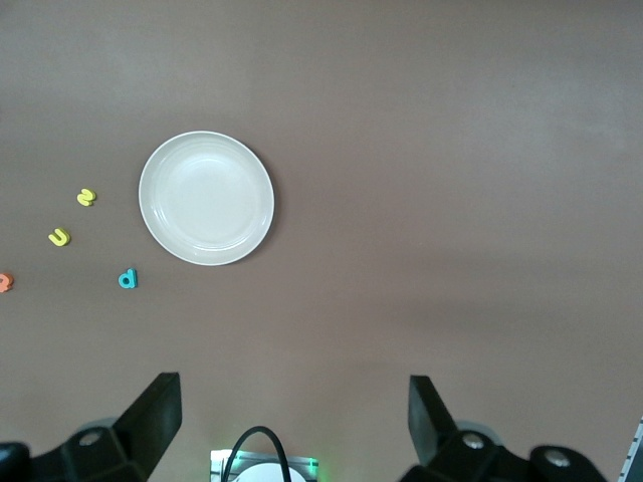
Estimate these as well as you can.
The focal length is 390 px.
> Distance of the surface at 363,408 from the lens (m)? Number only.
0.686
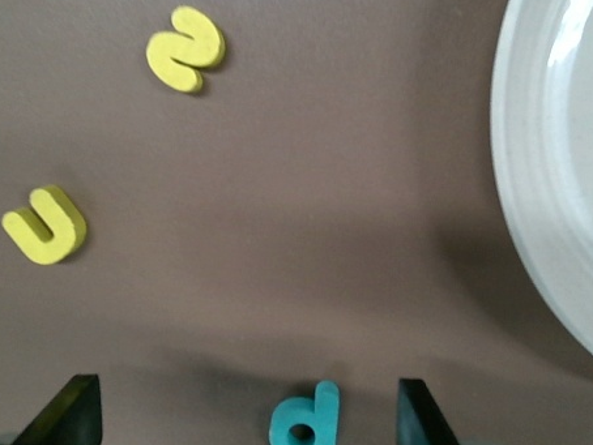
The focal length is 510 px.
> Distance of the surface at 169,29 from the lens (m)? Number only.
0.166
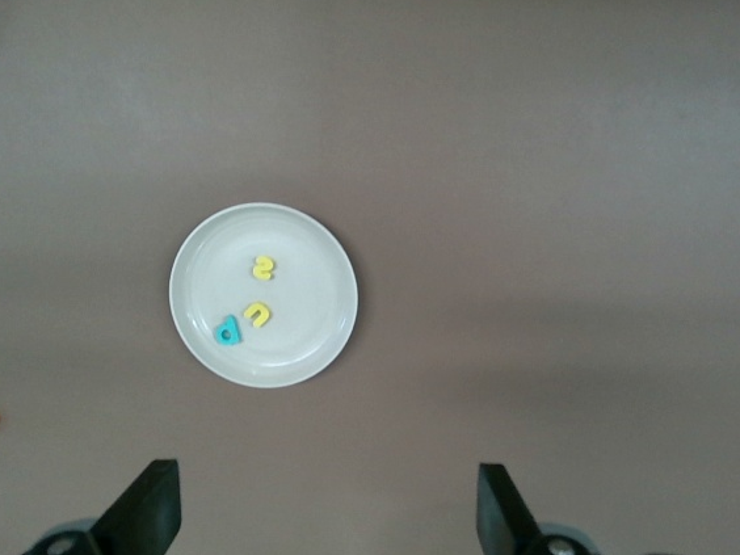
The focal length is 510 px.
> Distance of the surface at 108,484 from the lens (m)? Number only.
0.597
